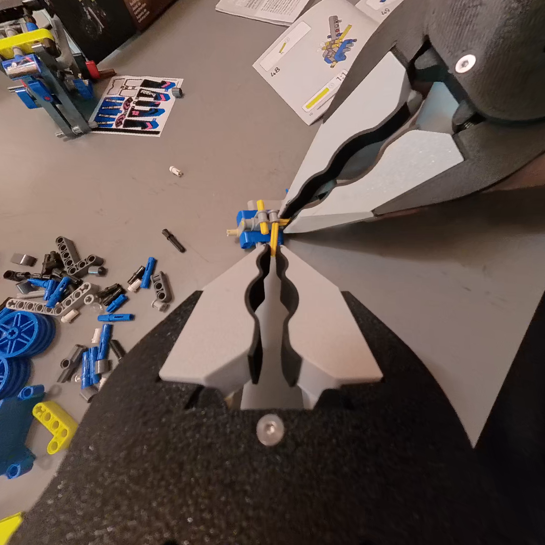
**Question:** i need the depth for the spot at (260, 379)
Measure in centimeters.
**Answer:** I'd estimate 15 centimeters.

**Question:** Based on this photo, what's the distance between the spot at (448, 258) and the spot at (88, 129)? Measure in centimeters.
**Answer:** They're about 34 centimeters apart.

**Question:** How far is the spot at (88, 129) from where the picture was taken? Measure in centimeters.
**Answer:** It's 23 centimeters away.

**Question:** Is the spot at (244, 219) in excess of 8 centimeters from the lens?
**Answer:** Yes.

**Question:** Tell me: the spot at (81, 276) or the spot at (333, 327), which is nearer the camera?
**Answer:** The nearer one is the spot at (333, 327).

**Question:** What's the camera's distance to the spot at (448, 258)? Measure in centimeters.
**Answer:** Close to 16 centimeters.

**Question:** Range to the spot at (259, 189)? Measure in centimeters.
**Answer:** Approximately 19 centimeters.

